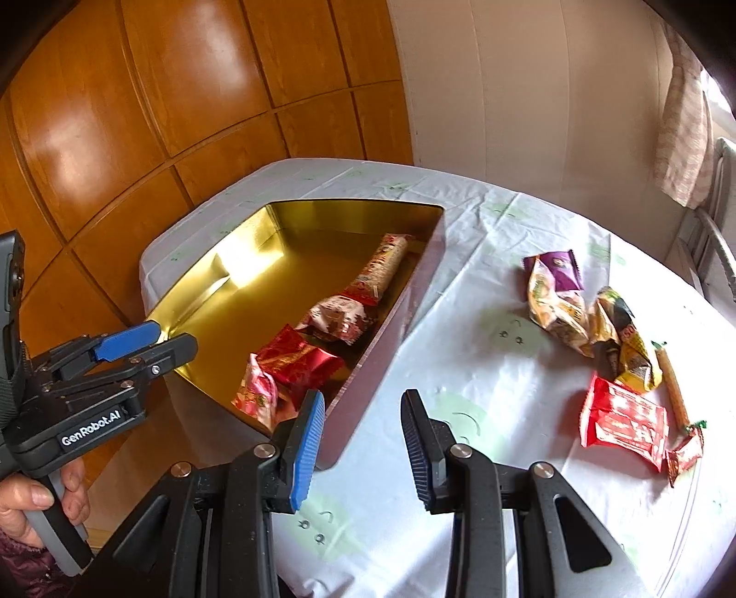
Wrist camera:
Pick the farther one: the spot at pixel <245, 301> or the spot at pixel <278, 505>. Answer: the spot at pixel <245, 301>
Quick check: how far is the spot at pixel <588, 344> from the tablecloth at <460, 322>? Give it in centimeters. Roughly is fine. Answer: 12cm
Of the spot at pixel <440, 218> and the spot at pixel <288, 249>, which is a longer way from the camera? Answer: the spot at pixel <288, 249>
